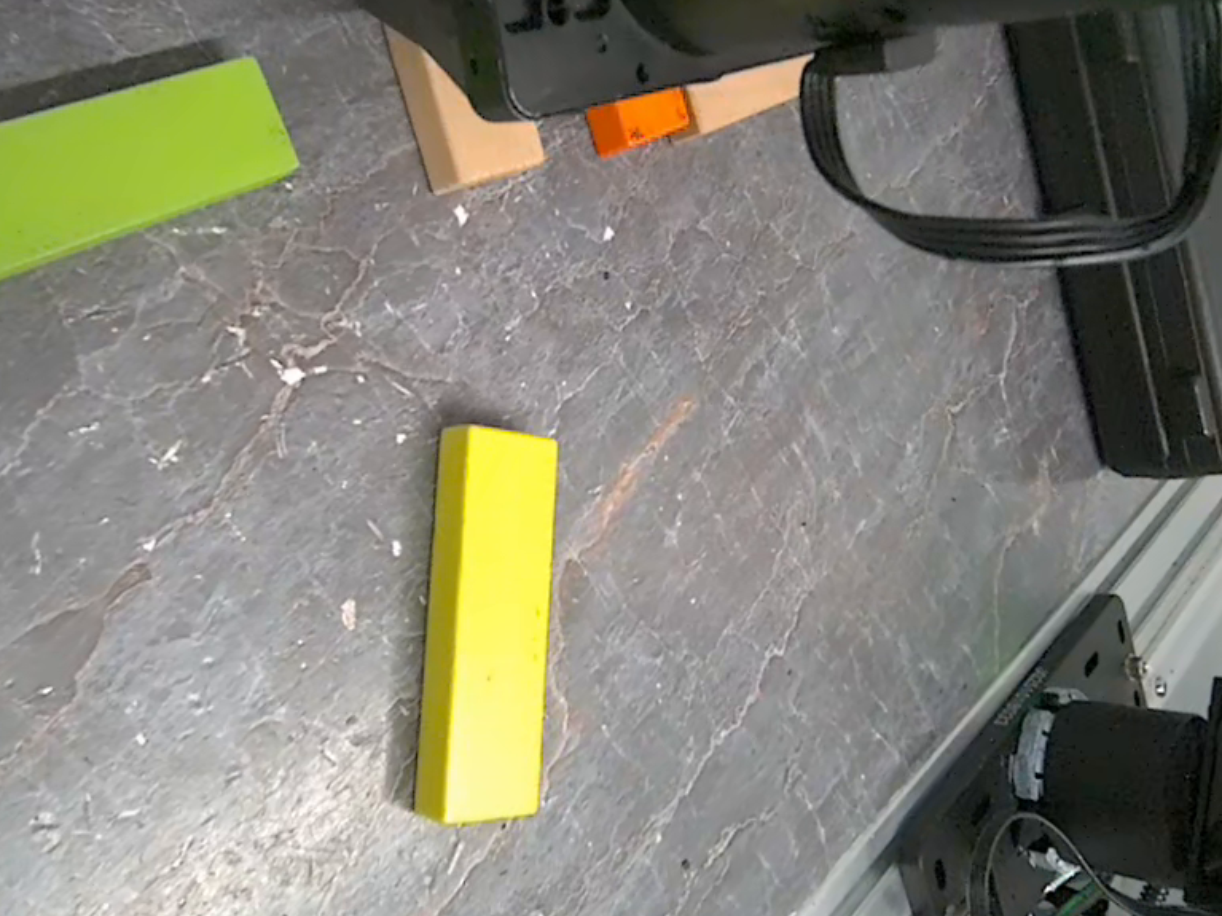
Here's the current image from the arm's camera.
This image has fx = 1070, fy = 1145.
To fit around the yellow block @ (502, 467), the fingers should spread 3.1 centimeters.
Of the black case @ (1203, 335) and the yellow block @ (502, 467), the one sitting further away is the black case.
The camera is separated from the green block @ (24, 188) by 20.1 centimeters.
